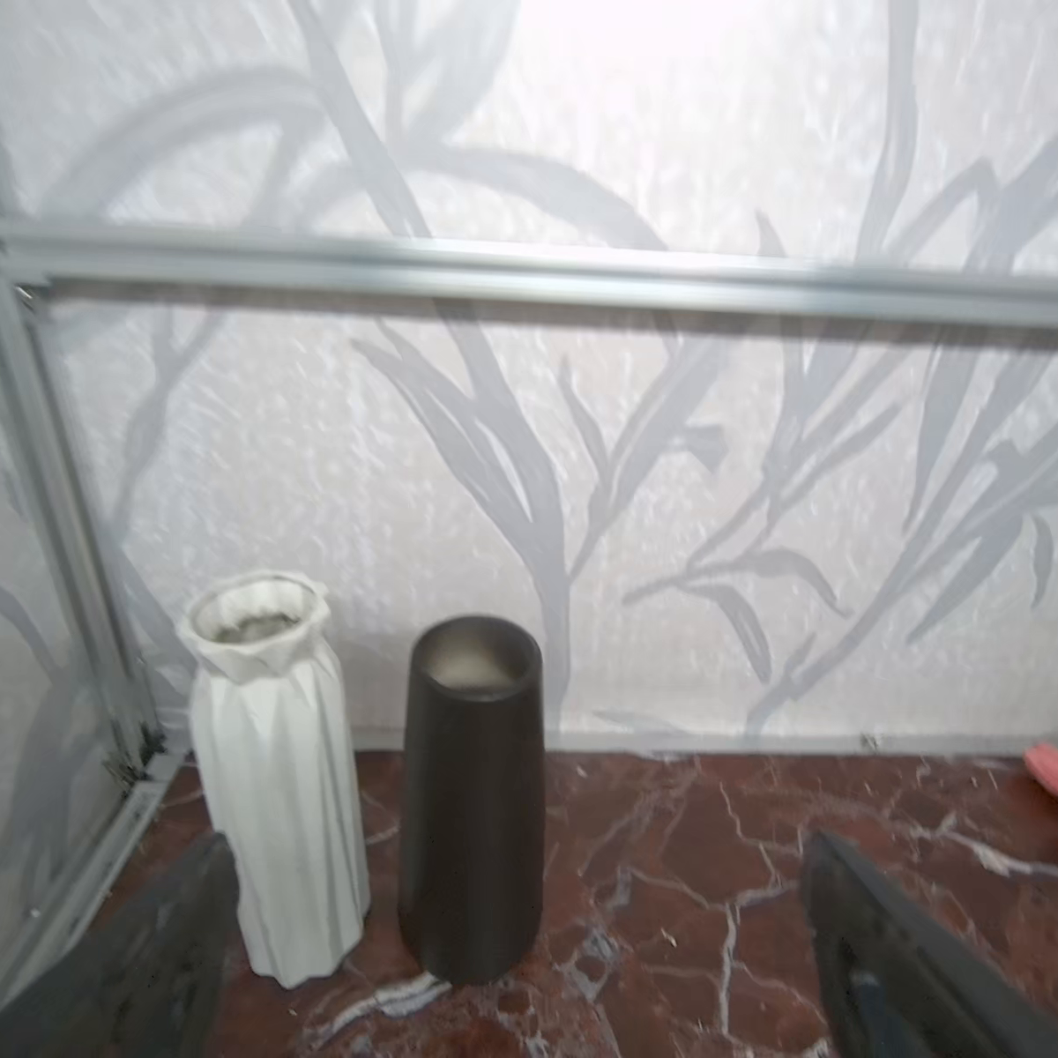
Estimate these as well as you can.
**Question:** Would 'it's to the right of the dark vase at (471, 796)' be a correct hint for locating the white ribbed vase at (279, 778) in this photo?
**Answer:** no

**Question:** Someone named the side of the white ribbed vase at (279, 778) that the dark vase at (471, 796) is on and got it wrong. Which side did they name, right or left?
**Answer:** left

